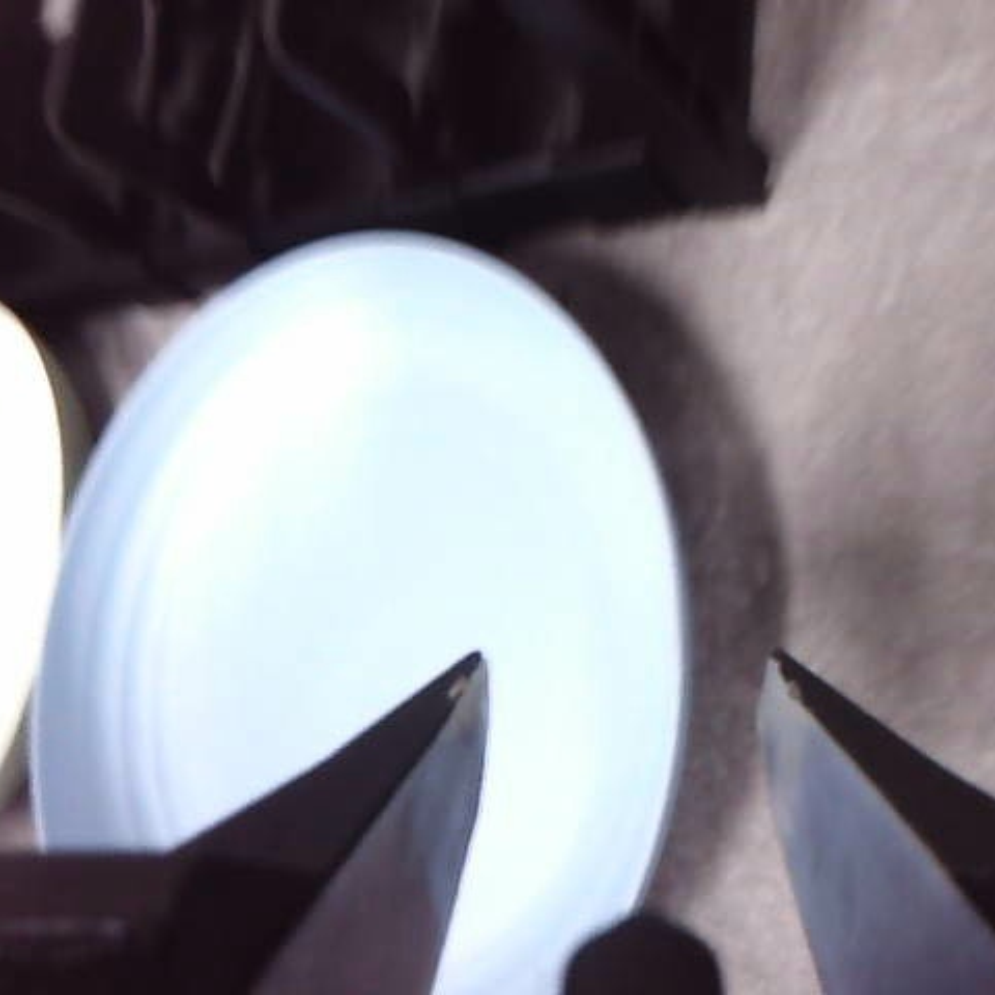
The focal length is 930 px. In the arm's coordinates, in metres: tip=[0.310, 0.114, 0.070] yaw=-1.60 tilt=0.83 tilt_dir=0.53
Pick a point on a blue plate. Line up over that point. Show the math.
Blue plate: at (345, 602)
Going straight down, the gripper lands at: (773, 708)
Gap right in the picture ≈ -0.117 m
Gap up in the picture ≈ 0.031 m
Picture right, in the arm's axes = (cos(yaw), sin(yaw)) = (cos(-1.60), sin(-1.60)) = (-0.029, -1.000)
Picture up, in the arm's axes = (-sin(yaw), cos(yaw)) = (1.000, -0.029)
Move = gap right × picture right + gap up × picture up = -0.117 × (-0.029, -1.000) + 0.031 × (1.000, -0.029) = (0.034, 0.116) m
New position = tip + move = (0.310, 0.114) + (0.034, 0.116) = (0.344, 0.230) m
Distance to move = √(0.034² + 0.116²) = 0.121 m
Lined up before the move (within 0.02 m)? 0.121 ≥ 0.02, so no
